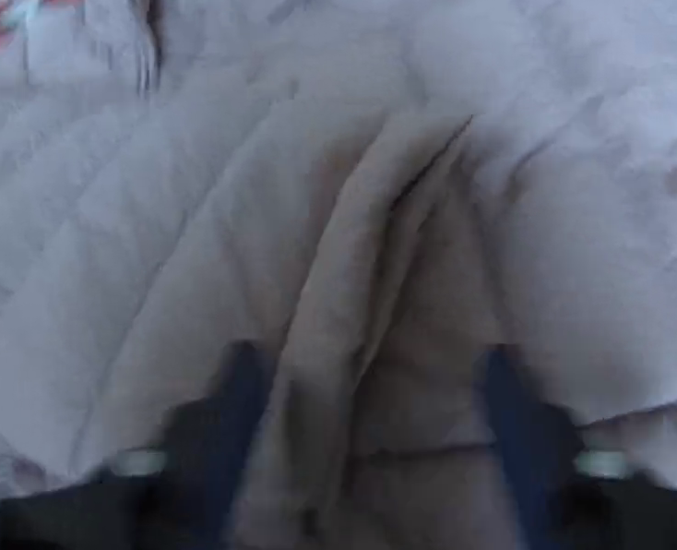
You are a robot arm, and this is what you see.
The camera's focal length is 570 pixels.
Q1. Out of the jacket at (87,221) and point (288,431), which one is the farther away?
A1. the jacket at (87,221)

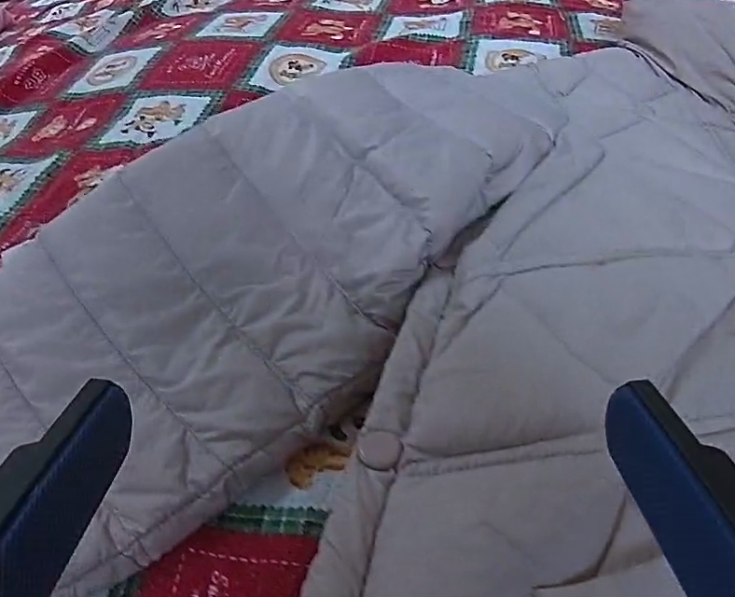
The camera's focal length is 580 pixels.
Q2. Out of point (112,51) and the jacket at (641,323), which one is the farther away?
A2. point (112,51)

